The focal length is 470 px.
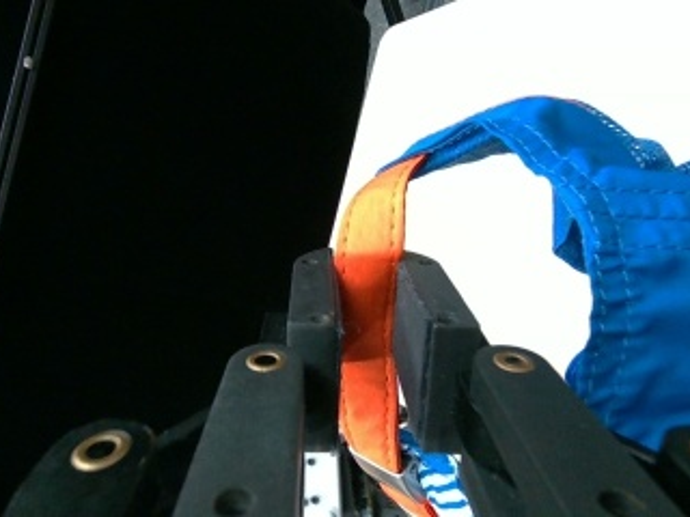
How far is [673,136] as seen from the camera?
35.0cm

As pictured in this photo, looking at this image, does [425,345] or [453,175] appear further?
[453,175]

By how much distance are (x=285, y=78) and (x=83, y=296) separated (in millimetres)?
760

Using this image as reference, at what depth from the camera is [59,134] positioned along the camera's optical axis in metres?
0.972

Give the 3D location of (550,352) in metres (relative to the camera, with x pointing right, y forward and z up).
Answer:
(0.168, 0.392, -0.077)

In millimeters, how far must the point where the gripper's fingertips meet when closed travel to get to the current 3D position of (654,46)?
389

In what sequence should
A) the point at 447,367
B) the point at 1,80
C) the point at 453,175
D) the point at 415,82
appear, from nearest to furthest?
1. the point at 447,367
2. the point at 453,175
3. the point at 415,82
4. the point at 1,80

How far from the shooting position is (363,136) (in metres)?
0.652

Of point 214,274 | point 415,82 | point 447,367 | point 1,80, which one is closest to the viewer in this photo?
point 447,367

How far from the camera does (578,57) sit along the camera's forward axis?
0.419 metres

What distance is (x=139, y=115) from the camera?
1.062 metres

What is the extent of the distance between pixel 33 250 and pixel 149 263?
0.246 meters

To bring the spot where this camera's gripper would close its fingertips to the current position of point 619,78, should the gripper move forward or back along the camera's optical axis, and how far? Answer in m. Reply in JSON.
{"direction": "forward", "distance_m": 0.275}

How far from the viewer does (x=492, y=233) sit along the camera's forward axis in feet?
1.507

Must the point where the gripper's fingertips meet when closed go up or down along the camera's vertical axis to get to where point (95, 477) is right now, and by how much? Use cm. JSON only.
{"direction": "down", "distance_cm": 1.9}

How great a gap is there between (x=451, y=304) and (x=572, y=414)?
28 millimetres

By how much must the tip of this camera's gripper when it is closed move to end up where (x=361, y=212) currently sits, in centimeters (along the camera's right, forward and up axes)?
(0.1, 0.4, 1.8)

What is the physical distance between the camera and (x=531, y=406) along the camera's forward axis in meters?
0.064

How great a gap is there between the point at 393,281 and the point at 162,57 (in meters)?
1.166

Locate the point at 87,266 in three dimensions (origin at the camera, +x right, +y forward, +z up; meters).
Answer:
(-0.586, 1.034, -0.017)

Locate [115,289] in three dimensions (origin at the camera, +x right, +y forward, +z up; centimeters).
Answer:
(-54.2, 107.7, -7.4)

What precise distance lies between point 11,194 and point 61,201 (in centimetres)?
9.2

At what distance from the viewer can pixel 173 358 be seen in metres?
1.184

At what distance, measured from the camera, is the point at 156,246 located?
44.10 inches

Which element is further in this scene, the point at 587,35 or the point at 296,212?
the point at 296,212

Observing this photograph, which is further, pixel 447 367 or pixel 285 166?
pixel 285 166

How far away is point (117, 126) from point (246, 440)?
1151mm
